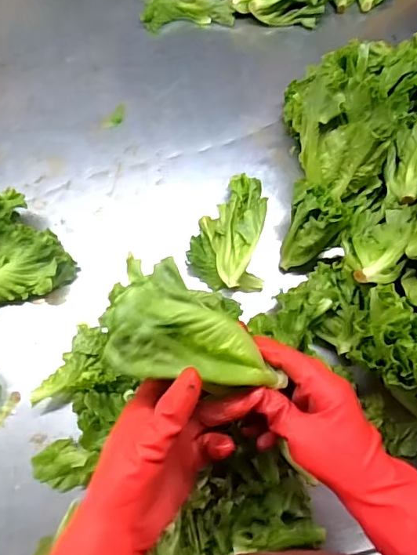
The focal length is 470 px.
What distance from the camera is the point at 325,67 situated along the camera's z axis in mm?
470

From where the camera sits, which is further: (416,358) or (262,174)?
(262,174)

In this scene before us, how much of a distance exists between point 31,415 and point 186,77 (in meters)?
0.448

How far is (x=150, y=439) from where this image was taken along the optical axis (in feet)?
0.972

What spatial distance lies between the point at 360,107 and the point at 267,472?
1.192 feet

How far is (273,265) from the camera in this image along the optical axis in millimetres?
555

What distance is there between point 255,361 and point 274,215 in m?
0.274

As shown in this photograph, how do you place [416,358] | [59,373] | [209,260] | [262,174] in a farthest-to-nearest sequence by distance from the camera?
[262,174] > [209,260] > [59,373] > [416,358]

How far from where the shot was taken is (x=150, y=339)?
31.1cm

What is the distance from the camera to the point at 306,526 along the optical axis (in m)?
0.438

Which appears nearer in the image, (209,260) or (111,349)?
(111,349)

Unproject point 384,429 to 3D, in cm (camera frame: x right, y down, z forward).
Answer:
(17.9, 15.5, 47.5)

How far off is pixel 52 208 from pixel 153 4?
0.319 meters

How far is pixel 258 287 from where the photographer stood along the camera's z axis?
1.722 ft

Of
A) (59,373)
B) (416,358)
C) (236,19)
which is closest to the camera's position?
(416,358)

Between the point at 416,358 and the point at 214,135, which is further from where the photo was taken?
the point at 214,135

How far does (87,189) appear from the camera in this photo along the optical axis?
55.8 centimetres

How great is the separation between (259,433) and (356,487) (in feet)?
0.274

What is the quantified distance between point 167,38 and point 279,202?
27.5cm

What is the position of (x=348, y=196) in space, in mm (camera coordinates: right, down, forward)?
(156, -90, 518)

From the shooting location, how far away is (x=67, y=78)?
60.5 cm

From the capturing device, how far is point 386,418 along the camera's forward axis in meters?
0.480

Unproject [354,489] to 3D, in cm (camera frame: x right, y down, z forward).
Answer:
(9.9, 14.3, 31.5)
